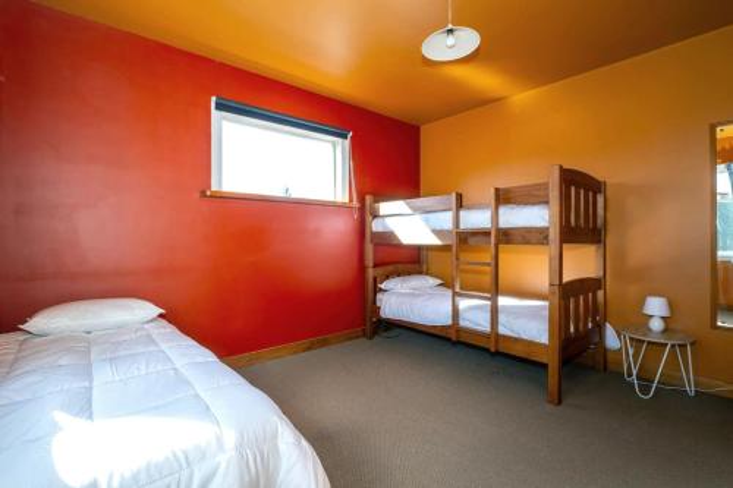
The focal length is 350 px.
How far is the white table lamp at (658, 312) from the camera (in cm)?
252.0
